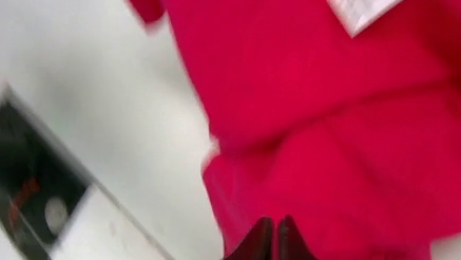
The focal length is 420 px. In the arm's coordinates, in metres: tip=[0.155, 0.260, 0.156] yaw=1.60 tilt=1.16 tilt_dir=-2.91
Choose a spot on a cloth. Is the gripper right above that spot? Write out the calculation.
Cloth: pixel (397, 135)
Going straight down, the gripper lands at: (353, 241)
Error right in the picture ≈ 0.028 m
Error up in the picture ≈ 0.055 m
Picture right, in the arm's axes = (cos(yaw), sin(yaw)) = (cos(1.60), sin(1.60)) = (-0.029, 1.000)
Picture up, in the arm's axes = (-sin(yaw), cos(yaw)) = (-1.000, -0.029)
Move = error right × picture right + error up × picture up = 0.028 × (-0.029, 1.000) + 0.055 × (-1.000, -0.029) = (-0.056, 0.026) m
Goal = tip + move = (0.155, 0.260) + (-0.056, 0.026) = (0.099, 0.286) m
Distance to move = √((-0.056)² + 0.026²) = 0.062 m
Lined up (within 0.02 m)? 0.062 ≥ 0.02, so no
